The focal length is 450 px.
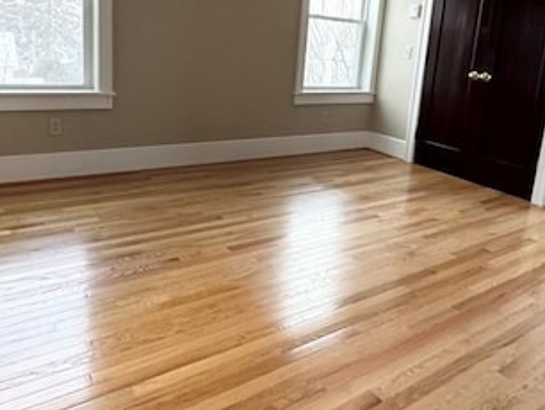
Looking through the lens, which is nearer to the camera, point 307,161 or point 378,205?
point 378,205

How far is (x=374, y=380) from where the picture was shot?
169cm

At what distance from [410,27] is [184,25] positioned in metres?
2.37

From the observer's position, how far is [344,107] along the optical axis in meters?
4.85

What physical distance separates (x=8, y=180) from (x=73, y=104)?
0.71 m

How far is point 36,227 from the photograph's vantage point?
2.64m

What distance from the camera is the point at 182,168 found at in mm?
3900

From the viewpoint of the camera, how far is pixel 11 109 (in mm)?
3106

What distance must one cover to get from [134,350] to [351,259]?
4.09 feet

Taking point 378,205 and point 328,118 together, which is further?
point 328,118

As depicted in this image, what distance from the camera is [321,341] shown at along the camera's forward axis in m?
1.87

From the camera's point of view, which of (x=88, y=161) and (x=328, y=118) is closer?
(x=88, y=161)

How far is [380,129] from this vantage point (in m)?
5.00

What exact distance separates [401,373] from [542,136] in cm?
268

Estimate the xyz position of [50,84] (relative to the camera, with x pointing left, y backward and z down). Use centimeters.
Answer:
(164, -324, -91)

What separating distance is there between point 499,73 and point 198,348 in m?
3.38

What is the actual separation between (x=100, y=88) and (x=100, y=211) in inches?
41.5

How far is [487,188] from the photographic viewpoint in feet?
12.9

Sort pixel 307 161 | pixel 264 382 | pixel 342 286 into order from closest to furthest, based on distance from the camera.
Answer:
pixel 264 382 < pixel 342 286 < pixel 307 161

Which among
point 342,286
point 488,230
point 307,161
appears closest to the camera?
point 342,286

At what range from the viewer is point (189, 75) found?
12.2 ft

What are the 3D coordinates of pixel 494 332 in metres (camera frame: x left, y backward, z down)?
(-0.94, -1.99, 0.52)

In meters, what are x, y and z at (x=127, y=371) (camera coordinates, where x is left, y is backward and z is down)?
(0.50, -1.65, 0.55)
